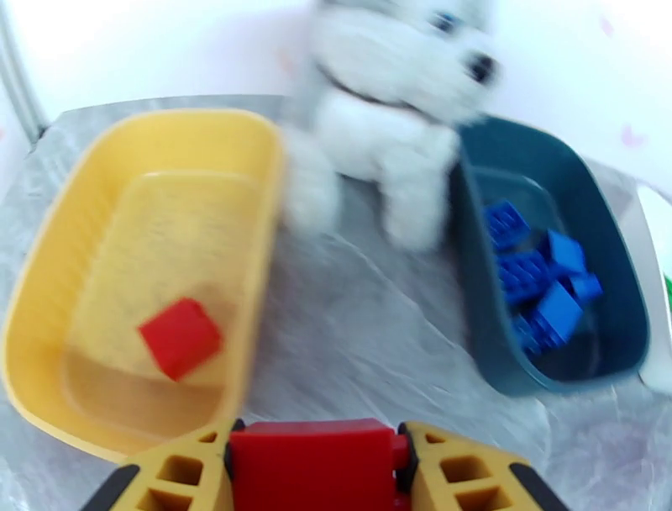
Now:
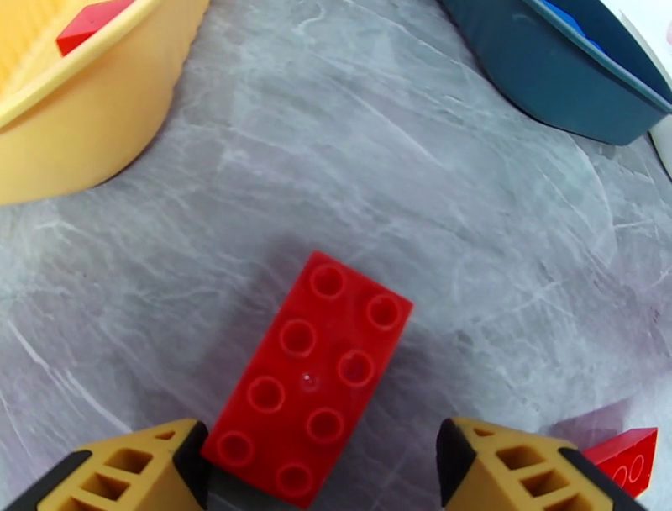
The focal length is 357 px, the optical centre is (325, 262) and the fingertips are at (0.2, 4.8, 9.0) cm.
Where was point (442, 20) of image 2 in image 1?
[454, 284]
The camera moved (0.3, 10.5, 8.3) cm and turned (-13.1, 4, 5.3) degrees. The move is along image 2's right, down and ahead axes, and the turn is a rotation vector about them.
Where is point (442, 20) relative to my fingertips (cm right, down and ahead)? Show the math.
In image 1: (454, 284)
Lens distortion: too large to triangulate
Depth by eye ≈ 17.6 cm
Right of the camera ≈ 7.5 cm
Down from the camera ≈ -15.6 cm
From the fingertips = (right, down, depth) - fingertips = (7.5, -15.6, 17.6) - (0.2, 4.8, 9.0) = (7.3, -20.4, 8.6) cm
Is that point where the fingertips would close? no
